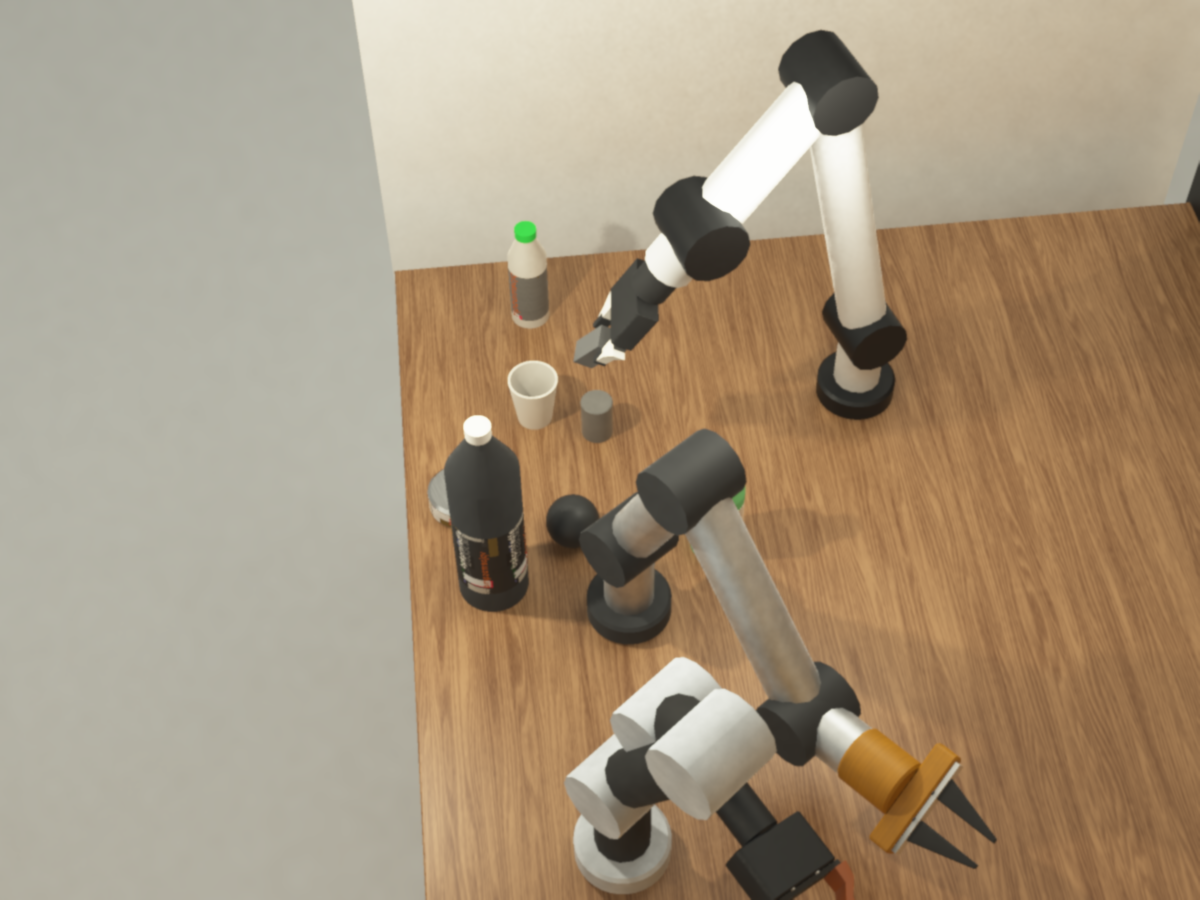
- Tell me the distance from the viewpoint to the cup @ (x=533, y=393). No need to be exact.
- about 8 ft
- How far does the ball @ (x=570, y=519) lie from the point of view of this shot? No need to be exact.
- about 7 ft
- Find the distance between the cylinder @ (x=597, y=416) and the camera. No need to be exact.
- about 8 ft
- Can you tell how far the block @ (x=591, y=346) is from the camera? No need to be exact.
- about 7 ft
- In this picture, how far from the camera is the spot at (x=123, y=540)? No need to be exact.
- about 11 ft
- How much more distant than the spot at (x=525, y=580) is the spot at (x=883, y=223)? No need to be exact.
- about 2 ft
